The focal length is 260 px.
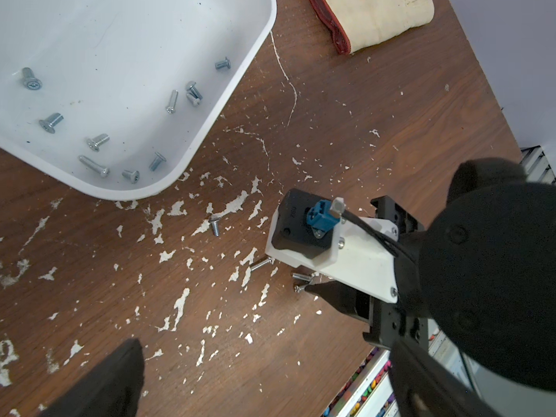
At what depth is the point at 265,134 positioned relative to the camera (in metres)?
0.291

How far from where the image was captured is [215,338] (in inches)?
9.36

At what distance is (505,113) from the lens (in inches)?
22.38

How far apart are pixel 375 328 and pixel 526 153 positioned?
2.077 feet

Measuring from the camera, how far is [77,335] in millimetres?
193

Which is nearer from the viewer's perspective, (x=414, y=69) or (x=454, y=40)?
(x=414, y=69)

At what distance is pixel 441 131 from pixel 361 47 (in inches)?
7.52

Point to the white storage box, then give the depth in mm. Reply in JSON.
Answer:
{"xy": [50, 36], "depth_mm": 207}

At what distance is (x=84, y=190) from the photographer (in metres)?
0.154

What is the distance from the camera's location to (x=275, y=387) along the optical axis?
0.256 m

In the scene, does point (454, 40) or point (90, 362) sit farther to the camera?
point (454, 40)

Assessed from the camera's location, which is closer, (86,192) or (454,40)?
(86,192)

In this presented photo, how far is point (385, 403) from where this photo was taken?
0.313 meters

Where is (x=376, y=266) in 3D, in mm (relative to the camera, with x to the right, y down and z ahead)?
(61, 34, 168)

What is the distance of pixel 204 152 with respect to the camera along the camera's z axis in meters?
0.257

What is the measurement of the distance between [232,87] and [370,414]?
348 millimetres

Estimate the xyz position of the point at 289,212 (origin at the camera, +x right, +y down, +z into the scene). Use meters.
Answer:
(0.006, 0.002, 0.153)

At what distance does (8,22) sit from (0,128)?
0.072 meters
